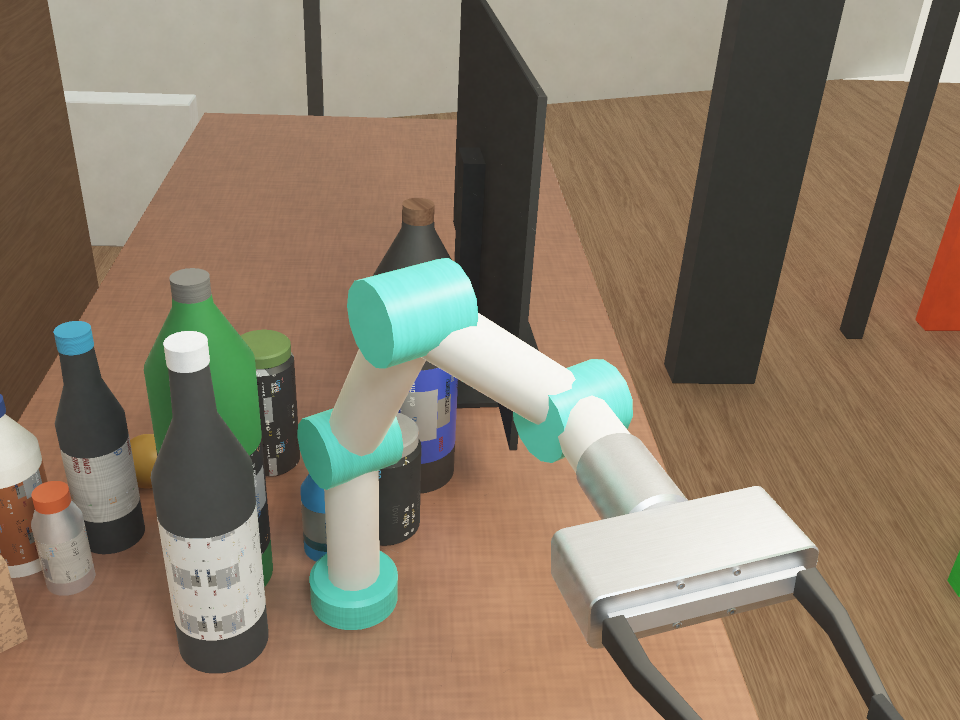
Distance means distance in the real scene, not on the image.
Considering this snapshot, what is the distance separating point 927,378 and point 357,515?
217.2cm

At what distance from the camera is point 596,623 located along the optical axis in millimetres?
513

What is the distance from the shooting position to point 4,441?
0.823 meters

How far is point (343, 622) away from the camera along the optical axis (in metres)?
0.836

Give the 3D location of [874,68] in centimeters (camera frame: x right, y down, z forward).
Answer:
(220.0, -162.6, 529.6)

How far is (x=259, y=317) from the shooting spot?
4.328ft

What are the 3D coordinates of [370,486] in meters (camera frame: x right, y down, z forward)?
(-0.091, 0.105, 0.788)

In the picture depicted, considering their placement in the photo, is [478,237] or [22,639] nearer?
[22,639]

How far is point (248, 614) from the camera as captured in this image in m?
0.782

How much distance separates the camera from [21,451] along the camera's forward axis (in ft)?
2.731

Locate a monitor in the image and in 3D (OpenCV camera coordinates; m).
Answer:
[496,181], at (0.018, -0.190, 1.010)

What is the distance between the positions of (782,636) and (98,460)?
1316mm

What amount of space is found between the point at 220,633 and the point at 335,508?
0.445 ft

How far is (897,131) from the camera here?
2423mm

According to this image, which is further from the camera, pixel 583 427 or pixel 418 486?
pixel 418 486

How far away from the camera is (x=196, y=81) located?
3.828 metres

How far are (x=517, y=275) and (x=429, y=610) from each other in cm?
32.0
